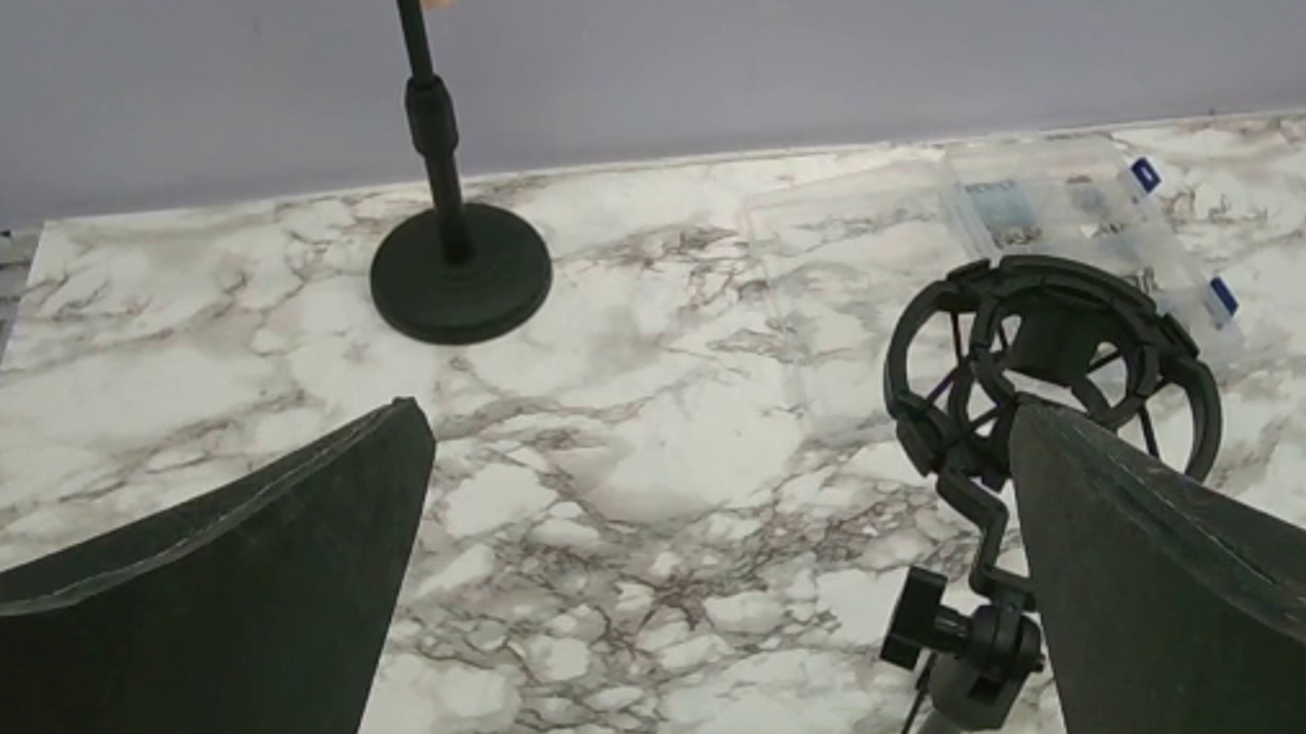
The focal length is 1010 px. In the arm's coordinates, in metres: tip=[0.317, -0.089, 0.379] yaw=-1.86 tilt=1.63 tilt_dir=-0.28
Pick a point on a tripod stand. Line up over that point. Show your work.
Tripod stand: at (982, 655)
Where the gripper would land: below the picture
Offset right in the picture ~ 0.065 m
Offset up in the picture ~ 0.011 m
Picture right, in the arm's axes = (cos(yaw), sin(yaw)) = (cos(-1.86), sin(-1.86)) = (-0.285, -0.958)
Picture up, in the arm's axes = (-sin(yaw), cos(yaw)) = (0.958, -0.285)
Move = offset right * picture right + offset up * picture up = 0.065 * (-0.285, -0.958) + 0.011 * (0.958, -0.285) = (-0.008, -0.065) m
New position = tip + move = (0.317, -0.089) + (-0.008, -0.065) = (0.309, -0.154) m
Distance to move = sqrt((-0.008)**2 + (-0.065)**2) = 0.065 m
Lined up before moving (within 0.02 m)? 0.065 >= 0.02, so no
